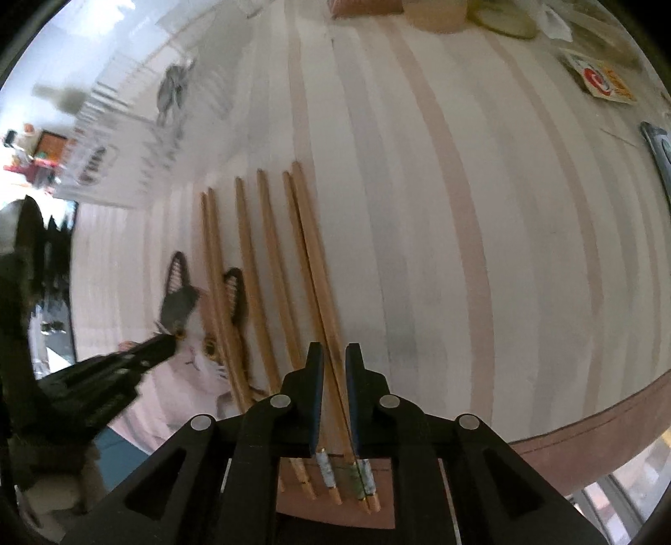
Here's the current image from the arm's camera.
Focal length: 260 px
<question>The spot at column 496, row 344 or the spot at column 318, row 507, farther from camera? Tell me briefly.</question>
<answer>The spot at column 318, row 507, by depth.</answer>
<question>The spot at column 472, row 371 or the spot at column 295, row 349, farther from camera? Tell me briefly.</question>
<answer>The spot at column 295, row 349, by depth.</answer>
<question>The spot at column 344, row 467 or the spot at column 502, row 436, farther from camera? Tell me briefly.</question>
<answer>The spot at column 344, row 467, by depth.</answer>
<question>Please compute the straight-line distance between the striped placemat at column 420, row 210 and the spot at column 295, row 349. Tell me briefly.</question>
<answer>approx 10.3 centimetres</answer>
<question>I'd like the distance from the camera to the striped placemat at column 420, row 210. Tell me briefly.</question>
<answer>12.5 centimetres or so.</answer>
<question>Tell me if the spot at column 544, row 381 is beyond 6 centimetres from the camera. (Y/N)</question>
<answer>Y</answer>
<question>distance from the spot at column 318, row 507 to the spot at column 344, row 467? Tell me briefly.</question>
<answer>Looks like 5.5 centimetres.</answer>
